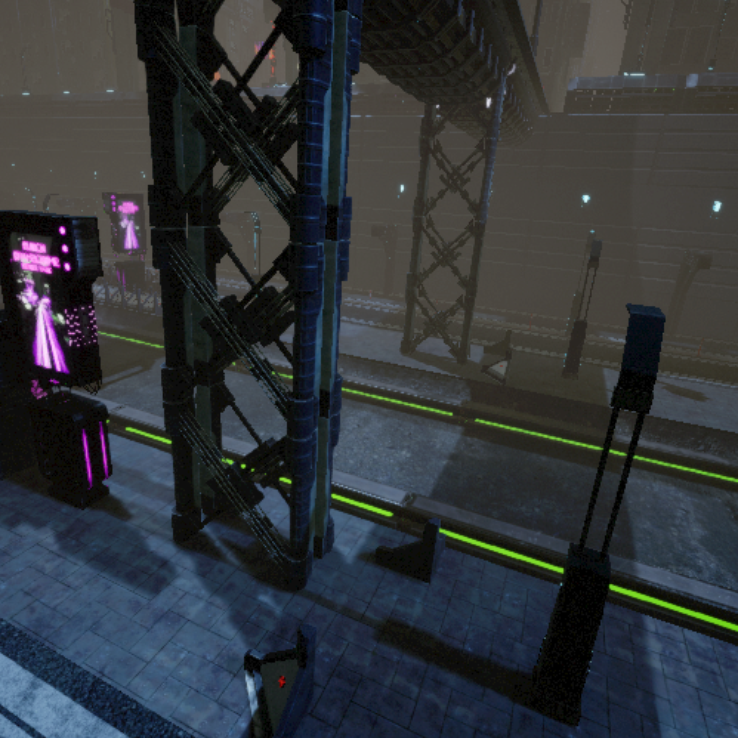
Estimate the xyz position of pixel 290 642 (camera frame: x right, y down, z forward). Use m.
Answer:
(-1.24, 4.29, 7.60)

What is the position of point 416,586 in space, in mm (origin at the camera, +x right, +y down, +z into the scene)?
(856, 3964, 8868)

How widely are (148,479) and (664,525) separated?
43.6ft

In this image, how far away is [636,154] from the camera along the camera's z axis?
26.7 meters

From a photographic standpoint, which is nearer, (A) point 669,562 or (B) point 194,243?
(B) point 194,243

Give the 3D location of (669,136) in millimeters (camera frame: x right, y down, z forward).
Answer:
(16449, -12787, 25931)

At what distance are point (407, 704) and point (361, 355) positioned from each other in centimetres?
1511

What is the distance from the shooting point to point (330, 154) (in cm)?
676

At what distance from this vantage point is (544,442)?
656 inches

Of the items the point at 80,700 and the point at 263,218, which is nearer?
the point at 80,700

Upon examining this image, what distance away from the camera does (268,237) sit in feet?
123

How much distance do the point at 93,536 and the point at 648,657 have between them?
10.1 metres

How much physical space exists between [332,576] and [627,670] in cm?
494

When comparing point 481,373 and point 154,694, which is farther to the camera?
point 481,373

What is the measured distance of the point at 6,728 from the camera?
612 cm

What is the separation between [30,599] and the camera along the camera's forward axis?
312 inches

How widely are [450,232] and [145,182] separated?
27780mm

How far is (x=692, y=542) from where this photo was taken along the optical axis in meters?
12.4

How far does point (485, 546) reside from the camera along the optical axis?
37.1 ft

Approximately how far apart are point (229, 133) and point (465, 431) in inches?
524

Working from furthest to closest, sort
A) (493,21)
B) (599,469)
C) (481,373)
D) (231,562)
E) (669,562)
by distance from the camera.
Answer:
(481,373) > (493,21) > (669,562) > (231,562) > (599,469)

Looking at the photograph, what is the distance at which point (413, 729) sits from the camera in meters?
6.55

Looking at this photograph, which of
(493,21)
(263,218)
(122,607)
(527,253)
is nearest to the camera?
(122,607)
